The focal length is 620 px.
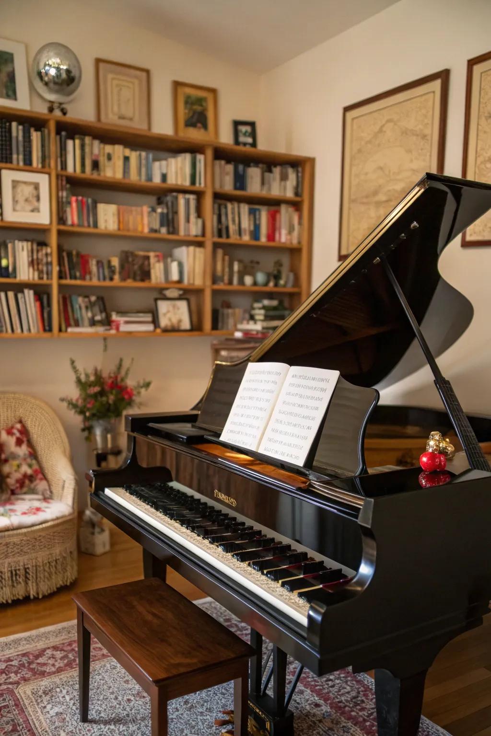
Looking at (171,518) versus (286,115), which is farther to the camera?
(286,115)

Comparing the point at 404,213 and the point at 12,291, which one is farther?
the point at 12,291

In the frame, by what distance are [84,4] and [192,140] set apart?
1051 millimetres

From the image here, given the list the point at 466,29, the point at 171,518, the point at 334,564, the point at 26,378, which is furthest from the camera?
the point at 26,378

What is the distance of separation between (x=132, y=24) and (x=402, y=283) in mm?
2814

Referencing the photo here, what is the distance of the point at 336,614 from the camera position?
1235 mm

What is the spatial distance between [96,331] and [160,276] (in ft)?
1.85

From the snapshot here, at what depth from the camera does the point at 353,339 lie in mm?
2551

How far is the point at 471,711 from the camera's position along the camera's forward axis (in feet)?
7.00

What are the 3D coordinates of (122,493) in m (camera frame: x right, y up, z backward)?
(-0.46, -0.47, -2.30)

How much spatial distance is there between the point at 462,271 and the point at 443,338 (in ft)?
1.96

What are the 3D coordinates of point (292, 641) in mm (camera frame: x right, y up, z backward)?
(99, -578, -1306)

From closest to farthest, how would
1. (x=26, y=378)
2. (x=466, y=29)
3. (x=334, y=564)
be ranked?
(x=334, y=564)
(x=466, y=29)
(x=26, y=378)

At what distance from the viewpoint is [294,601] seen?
4.53 feet

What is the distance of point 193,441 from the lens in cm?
220

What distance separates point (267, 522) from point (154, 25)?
3520 mm

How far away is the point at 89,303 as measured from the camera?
3795 mm

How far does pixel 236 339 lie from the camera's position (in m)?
4.11

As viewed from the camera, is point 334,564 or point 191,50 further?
point 191,50

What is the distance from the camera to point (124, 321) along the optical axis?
3.83 m

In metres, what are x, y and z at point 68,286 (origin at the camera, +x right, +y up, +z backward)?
(-1.11, 0.51, -3.87)

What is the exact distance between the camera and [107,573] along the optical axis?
3.26 m

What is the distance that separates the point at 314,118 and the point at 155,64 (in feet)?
3.65
